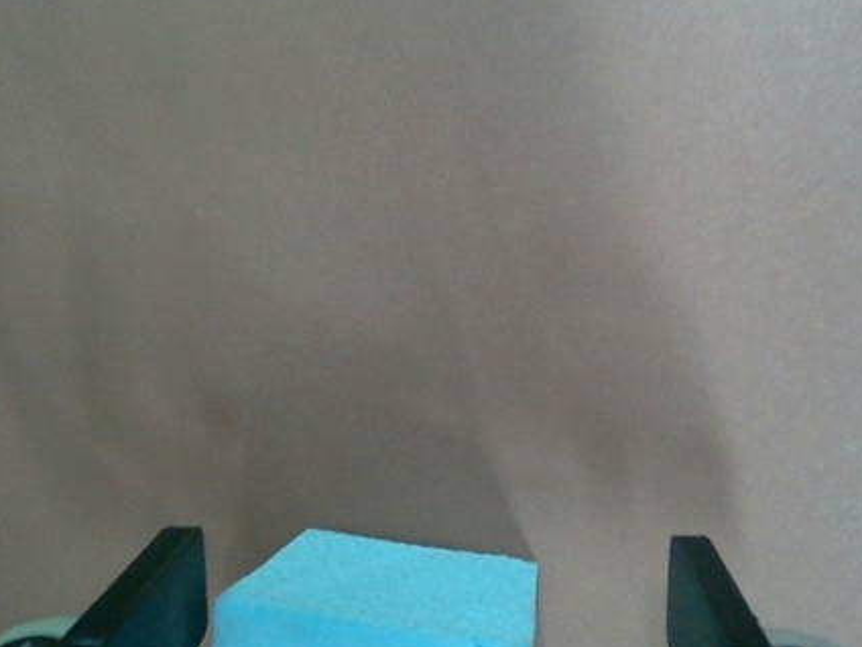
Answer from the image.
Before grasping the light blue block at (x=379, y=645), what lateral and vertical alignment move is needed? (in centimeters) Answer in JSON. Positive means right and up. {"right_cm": -0.9, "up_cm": -0.1}
